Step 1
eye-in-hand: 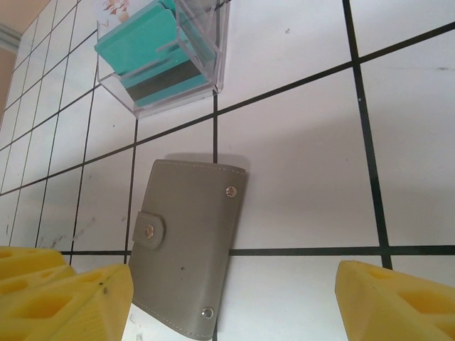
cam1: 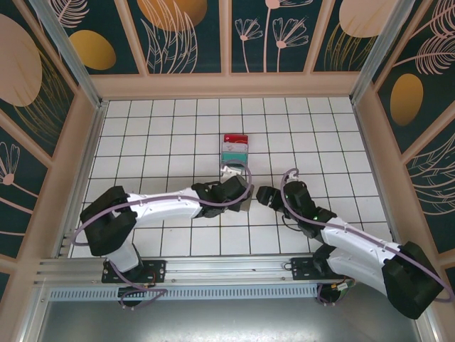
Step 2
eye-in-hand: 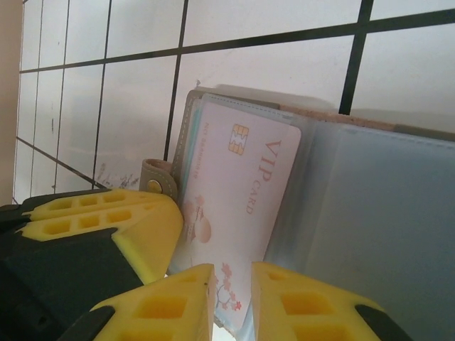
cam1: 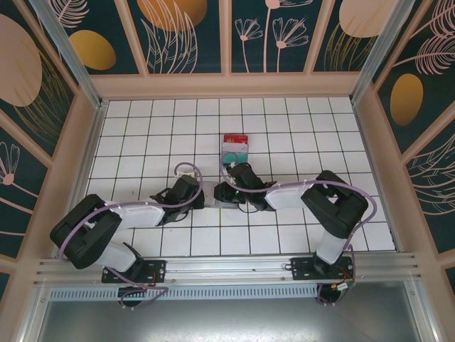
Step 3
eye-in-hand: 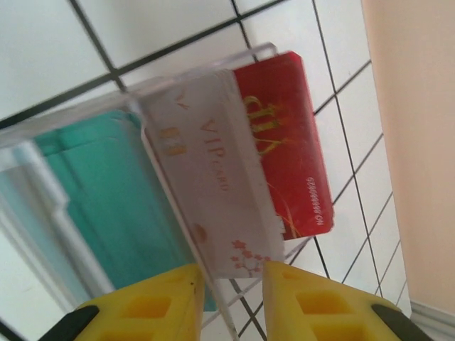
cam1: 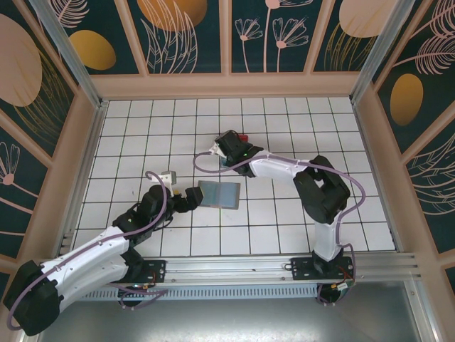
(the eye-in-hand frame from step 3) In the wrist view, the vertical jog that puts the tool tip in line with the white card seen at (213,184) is 1.7 centimeters up.
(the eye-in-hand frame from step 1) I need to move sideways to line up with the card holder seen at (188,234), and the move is 2.7 centimeters left.
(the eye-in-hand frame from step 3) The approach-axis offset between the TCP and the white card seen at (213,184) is 3.2 centimeters.
